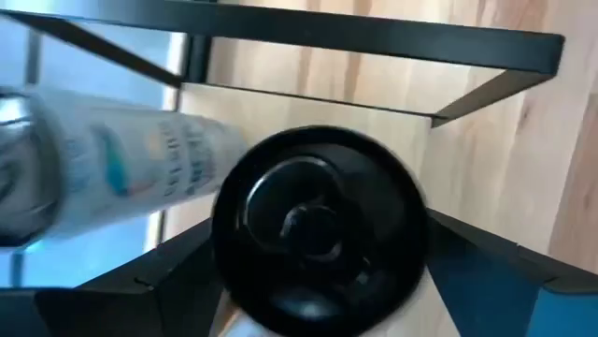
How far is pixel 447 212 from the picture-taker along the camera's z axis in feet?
0.845

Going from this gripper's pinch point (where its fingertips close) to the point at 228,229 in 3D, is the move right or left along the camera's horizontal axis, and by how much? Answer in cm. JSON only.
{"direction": "left", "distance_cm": 3.1}

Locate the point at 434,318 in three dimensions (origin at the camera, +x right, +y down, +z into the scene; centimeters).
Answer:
(11.9, 13.0, 26.6)

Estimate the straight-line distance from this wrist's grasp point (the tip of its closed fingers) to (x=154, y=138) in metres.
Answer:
0.082

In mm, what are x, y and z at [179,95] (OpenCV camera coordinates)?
(-100, -62, 248)

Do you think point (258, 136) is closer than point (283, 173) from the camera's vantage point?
No

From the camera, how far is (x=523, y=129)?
24.2 cm

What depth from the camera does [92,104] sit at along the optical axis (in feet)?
0.354

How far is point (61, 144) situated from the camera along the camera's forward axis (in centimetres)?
9.0

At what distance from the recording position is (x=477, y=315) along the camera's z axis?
76 millimetres

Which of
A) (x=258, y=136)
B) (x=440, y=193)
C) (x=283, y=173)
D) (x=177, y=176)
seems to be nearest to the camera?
(x=283, y=173)

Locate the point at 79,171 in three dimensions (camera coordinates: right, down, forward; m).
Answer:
(-0.069, 0.000, 0.094)

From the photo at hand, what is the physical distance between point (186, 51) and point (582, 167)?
0.344 meters

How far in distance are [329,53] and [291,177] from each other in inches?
8.37

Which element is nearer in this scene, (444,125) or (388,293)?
(388,293)

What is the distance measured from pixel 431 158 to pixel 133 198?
0.740 feet

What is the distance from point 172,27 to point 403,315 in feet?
0.921

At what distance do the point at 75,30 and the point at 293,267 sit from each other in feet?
0.511

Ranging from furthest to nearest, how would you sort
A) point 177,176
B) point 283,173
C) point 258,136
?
1. point 258,136
2. point 177,176
3. point 283,173

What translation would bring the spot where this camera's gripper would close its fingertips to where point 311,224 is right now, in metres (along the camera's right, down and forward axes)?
(-0.007, -0.005, -0.031)

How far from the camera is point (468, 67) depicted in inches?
9.69

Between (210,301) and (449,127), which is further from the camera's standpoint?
(449,127)

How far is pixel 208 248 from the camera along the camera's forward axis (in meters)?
0.081

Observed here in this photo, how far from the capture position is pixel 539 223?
244 millimetres

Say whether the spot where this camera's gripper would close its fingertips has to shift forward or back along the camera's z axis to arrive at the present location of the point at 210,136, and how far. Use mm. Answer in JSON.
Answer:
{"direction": "forward", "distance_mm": 69}

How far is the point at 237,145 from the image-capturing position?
8.39 inches
